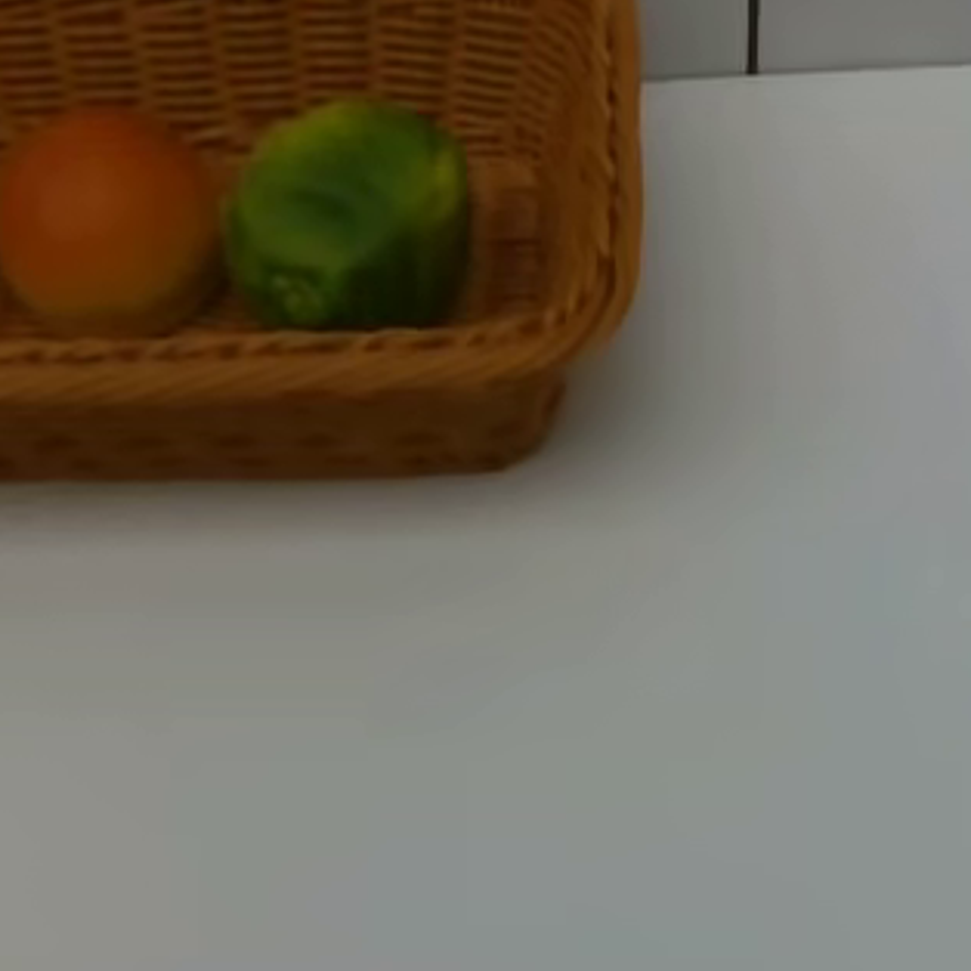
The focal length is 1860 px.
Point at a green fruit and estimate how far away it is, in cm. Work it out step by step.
Location: (350, 205)
Edges: (224, 214), (468, 214)
Size in the image = 468 − 224 = 244 px
Actual size ≈ 6.6 cm
Distance = focal length × actual size ÷ size in the image = 1860 × 6.6 ÷ 244 = 50.3 cm
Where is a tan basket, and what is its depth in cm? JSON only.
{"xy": [521, 57], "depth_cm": 57.3}
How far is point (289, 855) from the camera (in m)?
0.444
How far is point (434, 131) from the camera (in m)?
0.517
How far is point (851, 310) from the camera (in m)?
0.552
